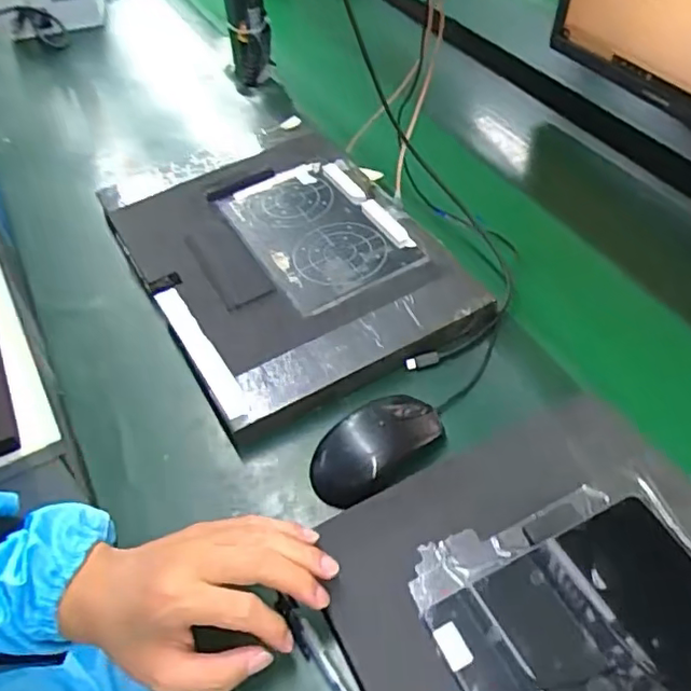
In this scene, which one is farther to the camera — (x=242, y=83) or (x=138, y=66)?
(x=138, y=66)

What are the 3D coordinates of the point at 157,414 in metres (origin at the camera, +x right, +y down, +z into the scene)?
(-0.156, 0.057, 0.536)

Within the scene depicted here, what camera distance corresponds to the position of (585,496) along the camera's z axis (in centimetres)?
44.6

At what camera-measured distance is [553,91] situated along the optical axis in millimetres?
916

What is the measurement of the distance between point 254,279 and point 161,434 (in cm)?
16.7

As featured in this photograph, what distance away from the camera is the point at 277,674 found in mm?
415

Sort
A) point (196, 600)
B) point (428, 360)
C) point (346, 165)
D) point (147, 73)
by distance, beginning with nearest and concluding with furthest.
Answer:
point (196, 600) → point (428, 360) → point (346, 165) → point (147, 73)

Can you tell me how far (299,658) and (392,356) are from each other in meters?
0.245

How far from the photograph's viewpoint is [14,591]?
38.7 centimetres

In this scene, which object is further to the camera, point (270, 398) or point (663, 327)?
point (663, 327)

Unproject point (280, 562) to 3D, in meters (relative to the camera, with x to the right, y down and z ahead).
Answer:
(-0.039, 0.131, 0.391)

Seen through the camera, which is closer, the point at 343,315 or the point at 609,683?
the point at 343,315

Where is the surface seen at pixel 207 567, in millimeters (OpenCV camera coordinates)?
(-82, 132, 383)

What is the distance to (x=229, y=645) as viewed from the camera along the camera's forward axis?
38.9cm

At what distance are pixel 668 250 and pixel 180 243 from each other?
0.568 m

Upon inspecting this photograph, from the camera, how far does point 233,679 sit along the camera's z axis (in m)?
0.375

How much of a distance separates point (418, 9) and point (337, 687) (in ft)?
3.002

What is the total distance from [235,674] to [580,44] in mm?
804

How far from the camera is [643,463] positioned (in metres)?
0.451

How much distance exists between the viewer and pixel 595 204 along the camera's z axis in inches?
30.52

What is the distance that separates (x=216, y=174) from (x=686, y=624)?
766 mm

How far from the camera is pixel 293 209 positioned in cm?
66.0

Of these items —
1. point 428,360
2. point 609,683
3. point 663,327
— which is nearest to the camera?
point 428,360
